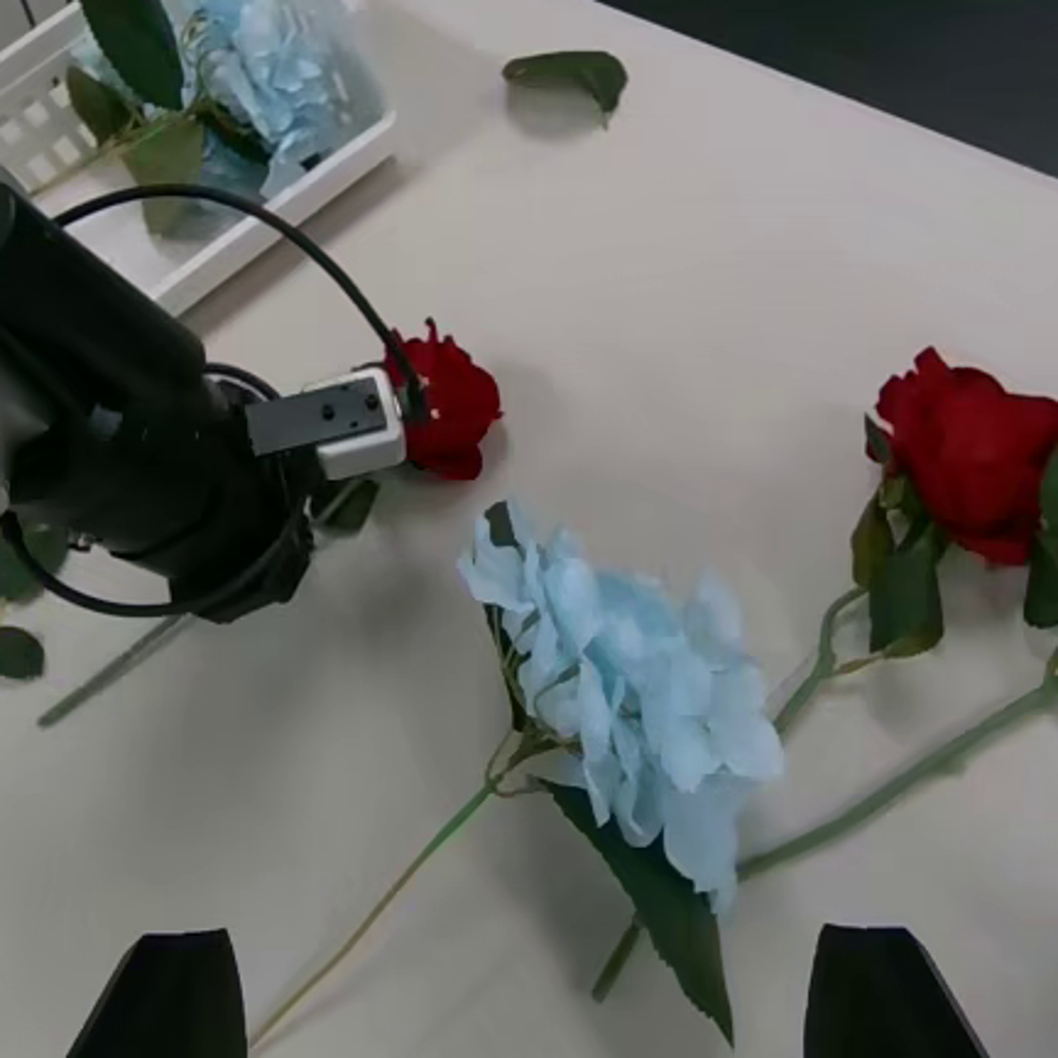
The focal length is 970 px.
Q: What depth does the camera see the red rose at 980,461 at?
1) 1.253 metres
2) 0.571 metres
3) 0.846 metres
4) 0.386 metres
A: 4)
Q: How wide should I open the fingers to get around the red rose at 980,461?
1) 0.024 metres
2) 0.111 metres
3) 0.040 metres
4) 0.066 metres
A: 4)
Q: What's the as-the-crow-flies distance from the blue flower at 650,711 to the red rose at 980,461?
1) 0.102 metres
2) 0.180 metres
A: 2)
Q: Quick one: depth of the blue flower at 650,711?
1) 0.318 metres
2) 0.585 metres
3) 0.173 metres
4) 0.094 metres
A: 1)
